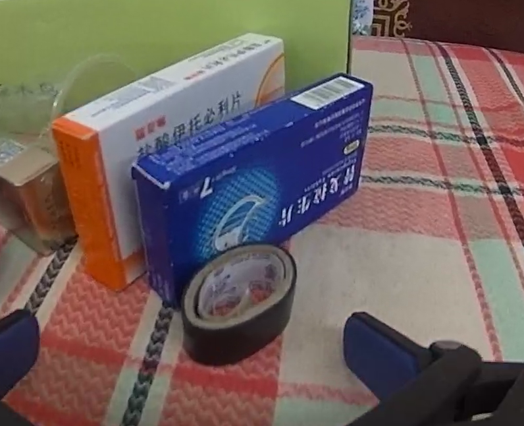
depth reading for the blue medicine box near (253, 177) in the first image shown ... 16.8 cm
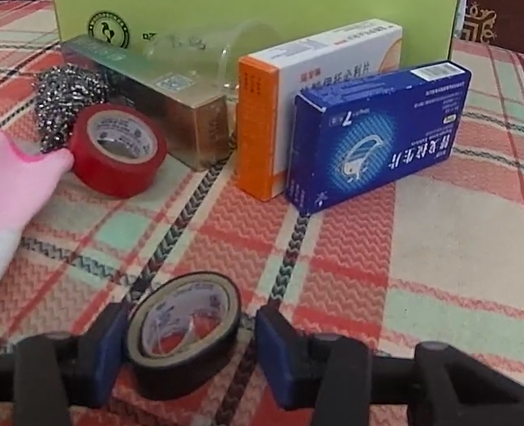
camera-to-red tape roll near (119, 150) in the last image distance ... 22.0 cm
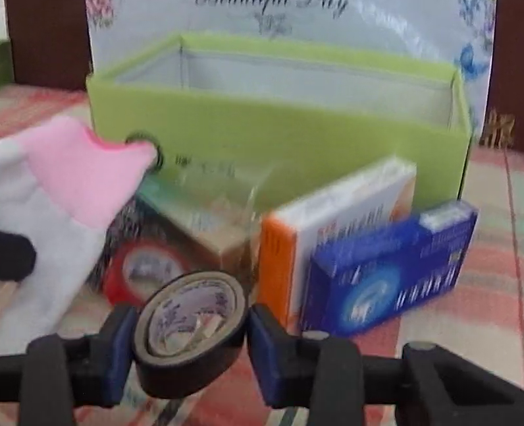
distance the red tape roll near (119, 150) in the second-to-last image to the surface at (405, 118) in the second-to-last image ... 13.6 cm
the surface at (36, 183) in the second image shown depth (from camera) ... 20.0 cm
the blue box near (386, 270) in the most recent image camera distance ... 23.9 cm
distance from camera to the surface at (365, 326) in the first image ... 12.6 cm
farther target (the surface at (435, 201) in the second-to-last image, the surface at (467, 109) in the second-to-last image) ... the surface at (467, 109) in the second-to-last image
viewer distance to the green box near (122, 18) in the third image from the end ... 21.7 cm
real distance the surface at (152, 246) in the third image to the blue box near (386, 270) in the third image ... 12.7 cm
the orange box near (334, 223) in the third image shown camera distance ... 24.2 cm
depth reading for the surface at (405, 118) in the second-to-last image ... 22.6 cm
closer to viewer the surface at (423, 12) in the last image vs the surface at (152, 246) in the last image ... the surface at (152, 246) in the last image
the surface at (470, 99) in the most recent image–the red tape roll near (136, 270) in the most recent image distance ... 39.2 cm
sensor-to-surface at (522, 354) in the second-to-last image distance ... 16.8 cm
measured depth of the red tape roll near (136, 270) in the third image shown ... 25.1 cm
